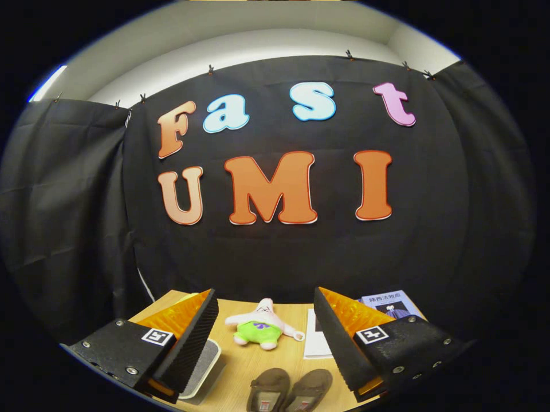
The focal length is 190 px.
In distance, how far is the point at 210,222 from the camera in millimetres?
830

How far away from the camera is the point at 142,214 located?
3.027 ft

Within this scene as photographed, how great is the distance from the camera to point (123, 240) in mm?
860

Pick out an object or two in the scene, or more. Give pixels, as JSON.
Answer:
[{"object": "bright strip lamp", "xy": [48, 83]}, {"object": "worktop", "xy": [244, 358]}]

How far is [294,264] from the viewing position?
0.755 metres

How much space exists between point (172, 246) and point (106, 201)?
0.575 m

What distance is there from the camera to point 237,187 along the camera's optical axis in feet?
2.584

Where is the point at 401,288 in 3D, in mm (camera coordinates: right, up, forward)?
(602, -434, 653)

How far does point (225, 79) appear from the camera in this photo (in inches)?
30.75

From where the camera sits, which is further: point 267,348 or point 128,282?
point 128,282

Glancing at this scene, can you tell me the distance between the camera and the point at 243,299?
81.6 centimetres

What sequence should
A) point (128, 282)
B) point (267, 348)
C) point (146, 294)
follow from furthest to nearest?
point (146, 294) > point (128, 282) > point (267, 348)

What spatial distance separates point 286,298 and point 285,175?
0.633 m

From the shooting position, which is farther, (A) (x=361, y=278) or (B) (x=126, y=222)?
(B) (x=126, y=222)

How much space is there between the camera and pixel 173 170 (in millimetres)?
861

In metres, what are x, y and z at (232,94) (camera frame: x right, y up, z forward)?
(-0.204, 0.654, 0.775)

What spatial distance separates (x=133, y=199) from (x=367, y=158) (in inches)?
50.65

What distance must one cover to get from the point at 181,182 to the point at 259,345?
879 millimetres
